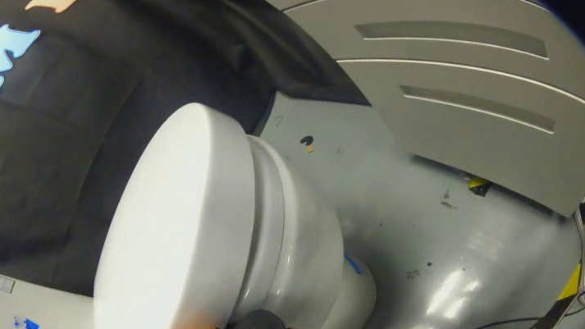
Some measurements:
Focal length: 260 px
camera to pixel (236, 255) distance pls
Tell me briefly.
From the lens, pixel (236, 255) is about 13.8 centimeters away.
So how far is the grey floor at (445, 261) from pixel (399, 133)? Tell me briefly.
From the grey floor at (445, 261) to pixel (399, 133) it is 28.8 centimeters.
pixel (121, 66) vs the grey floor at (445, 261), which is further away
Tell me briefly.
Looking at pixel (121, 66) and the grey floor at (445, 261), the one further back is pixel (121, 66).
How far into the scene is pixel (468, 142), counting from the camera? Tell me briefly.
Seen from the camera, pixel (468, 142) lies at a depth of 34.0 centimeters.
